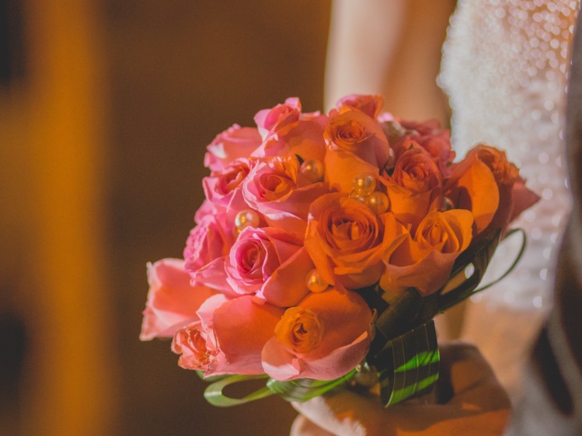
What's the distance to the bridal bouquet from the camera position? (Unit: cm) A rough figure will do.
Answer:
approx. 40 centimetres
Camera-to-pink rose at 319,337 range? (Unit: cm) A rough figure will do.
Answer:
approx. 40 centimetres
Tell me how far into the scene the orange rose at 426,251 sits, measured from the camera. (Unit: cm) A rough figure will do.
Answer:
approx. 41 centimetres
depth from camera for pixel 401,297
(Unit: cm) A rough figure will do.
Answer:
approx. 43 centimetres
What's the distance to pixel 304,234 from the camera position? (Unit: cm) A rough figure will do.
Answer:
approx. 41 centimetres
